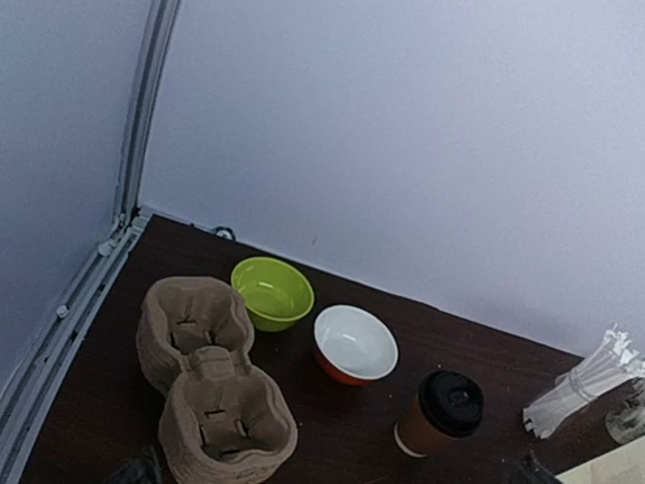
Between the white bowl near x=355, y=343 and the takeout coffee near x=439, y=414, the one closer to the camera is the takeout coffee.
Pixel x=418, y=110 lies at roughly 58 centimeters from the camera.
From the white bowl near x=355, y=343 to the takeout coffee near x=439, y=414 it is 17 centimeters.
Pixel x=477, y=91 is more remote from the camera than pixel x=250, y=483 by 21 centimeters.
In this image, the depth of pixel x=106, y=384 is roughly 43 centimeters.
